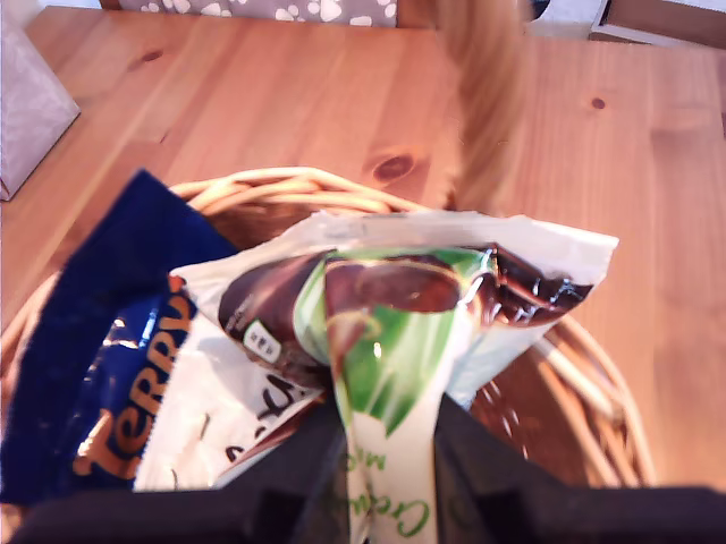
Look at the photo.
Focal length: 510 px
<question>I want the one farther from the camera, the blue bag located at (102,364) or the spot at pixel (335,312).</question>
<answer>the blue bag located at (102,364)</answer>
<question>ok so the white-and-green bag located at (391,340) and the spot at pixel (135,138), which one is further away from the camera in this shot</question>
<answer>the spot at pixel (135,138)</answer>
<question>Depth-wise, how much farther is the spot at pixel (185,78) than the spot at pixel (590,175)?</question>
<answer>about 9.6 centimeters</answer>
